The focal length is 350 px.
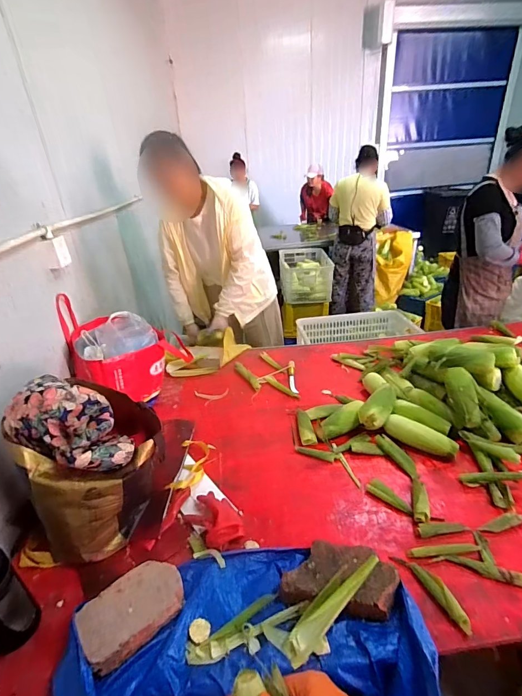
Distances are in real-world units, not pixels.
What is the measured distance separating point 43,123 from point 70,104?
29.7cm

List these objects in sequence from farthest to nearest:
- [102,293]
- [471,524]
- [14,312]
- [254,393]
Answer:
[102,293] > [254,393] > [14,312] > [471,524]

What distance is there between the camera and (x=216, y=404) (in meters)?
1.25

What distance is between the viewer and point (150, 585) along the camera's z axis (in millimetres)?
638

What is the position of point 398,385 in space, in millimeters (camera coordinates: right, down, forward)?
(477, 130, 1218)

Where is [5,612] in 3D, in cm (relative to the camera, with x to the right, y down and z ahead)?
(-42.9, 44.5, 57.5)

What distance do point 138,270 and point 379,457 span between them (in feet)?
6.43

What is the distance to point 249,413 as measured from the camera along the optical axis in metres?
1.20

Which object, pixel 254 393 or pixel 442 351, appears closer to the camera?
pixel 442 351

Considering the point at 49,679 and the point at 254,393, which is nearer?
the point at 49,679

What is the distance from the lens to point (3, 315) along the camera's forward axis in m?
0.86

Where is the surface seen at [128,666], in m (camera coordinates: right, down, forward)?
(-0.219, 0.530, 0.564)

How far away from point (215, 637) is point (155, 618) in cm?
10.9

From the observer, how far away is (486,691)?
29.83 inches

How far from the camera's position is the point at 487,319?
1880 mm

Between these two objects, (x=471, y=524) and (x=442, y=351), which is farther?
(x=442, y=351)

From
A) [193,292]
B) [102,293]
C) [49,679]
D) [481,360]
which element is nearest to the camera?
[49,679]

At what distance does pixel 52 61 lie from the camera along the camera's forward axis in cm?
128.0

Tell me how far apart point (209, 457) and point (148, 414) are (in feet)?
0.95

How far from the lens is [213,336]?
1.75m

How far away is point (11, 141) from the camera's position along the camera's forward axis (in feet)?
3.36

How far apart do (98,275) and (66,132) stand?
0.53 metres

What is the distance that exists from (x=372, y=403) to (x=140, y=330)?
78.2 cm
